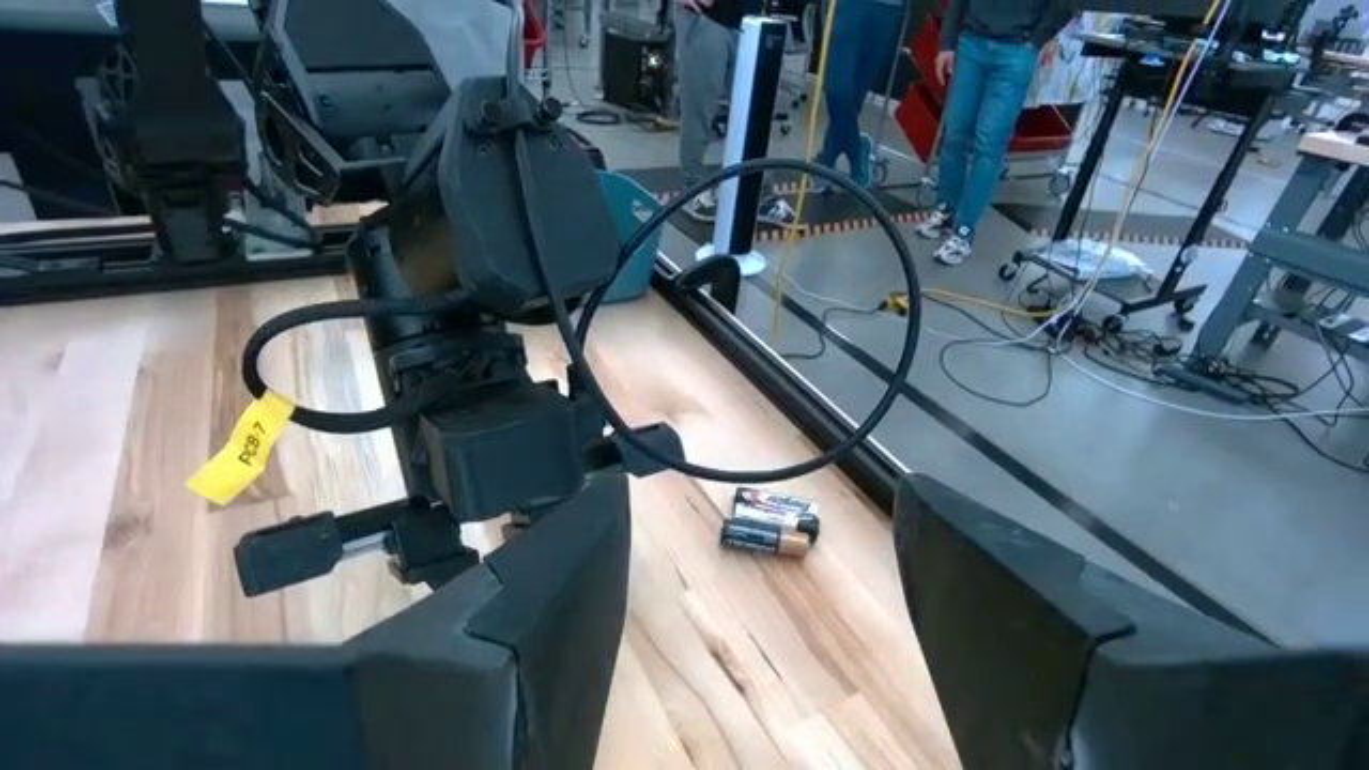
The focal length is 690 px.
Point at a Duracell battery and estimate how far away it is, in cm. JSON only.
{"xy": [749, 535], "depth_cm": 38.5}
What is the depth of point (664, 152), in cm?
409.8
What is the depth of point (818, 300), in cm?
270.2
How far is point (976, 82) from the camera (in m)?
3.074
